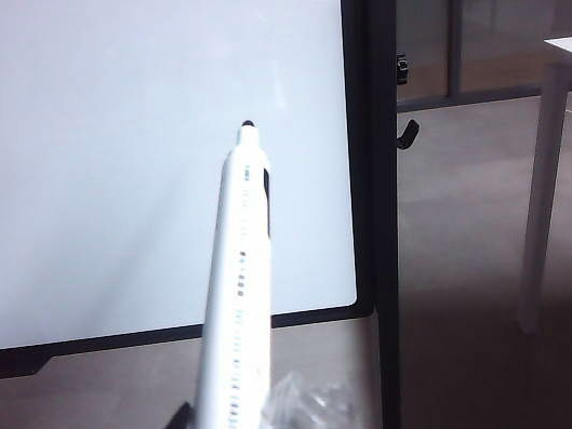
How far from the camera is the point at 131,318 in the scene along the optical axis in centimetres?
48.3

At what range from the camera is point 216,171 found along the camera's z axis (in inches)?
16.39

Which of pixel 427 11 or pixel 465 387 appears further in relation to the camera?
pixel 427 11

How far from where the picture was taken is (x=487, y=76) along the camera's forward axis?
289.5 cm

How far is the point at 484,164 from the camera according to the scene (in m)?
2.346

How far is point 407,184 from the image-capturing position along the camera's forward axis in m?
2.273

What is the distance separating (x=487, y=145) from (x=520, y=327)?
132.6 centimetres

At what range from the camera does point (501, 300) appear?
1.556 meters

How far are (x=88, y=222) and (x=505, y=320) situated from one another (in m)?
1.375

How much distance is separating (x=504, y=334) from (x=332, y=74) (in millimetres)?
1292

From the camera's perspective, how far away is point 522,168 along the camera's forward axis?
2281mm

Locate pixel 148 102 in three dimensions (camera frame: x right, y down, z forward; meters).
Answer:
(-0.107, -0.088, 0.385)

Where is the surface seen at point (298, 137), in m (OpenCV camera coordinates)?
(0.011, -0.063, 0.406)

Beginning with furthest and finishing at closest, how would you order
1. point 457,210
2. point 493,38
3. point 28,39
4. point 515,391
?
point 493,38, point 457,210, point 515,391, point 28,39

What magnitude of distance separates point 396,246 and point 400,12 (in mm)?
2586

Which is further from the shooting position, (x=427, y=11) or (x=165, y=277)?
(x=427, y=11)

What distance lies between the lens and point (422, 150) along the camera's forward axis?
256.1 cm

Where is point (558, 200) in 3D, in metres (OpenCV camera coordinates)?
(1.123, -0.058, 2.049)

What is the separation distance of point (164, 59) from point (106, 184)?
0.387ft

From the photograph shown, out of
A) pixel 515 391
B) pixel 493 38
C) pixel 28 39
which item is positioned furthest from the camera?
pixel 493 38

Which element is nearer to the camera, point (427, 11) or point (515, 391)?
point (515, 391)

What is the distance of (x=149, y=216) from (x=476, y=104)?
297.8 centimetres

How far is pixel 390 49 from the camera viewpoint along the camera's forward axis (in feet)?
1.188
